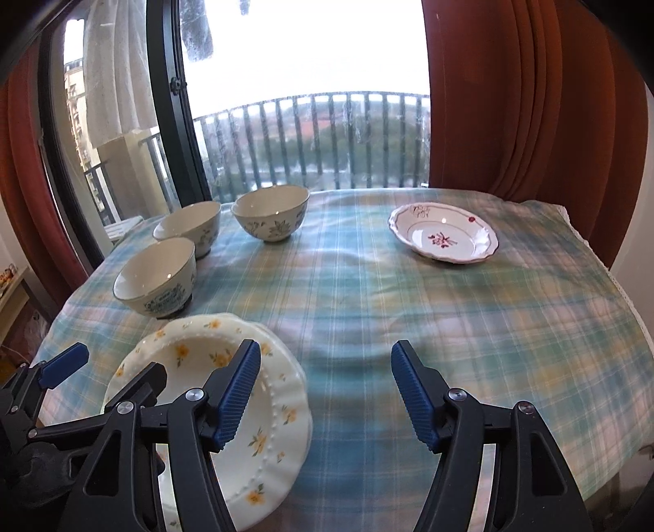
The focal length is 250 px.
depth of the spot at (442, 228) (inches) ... 15.1
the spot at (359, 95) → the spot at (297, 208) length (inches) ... 16.7
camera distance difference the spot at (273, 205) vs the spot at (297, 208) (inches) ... 2.9
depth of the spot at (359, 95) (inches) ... 20.2
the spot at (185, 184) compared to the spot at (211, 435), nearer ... spot at (211, 435)
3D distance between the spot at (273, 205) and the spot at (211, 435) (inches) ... 15.8
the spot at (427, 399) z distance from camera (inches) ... 2.9
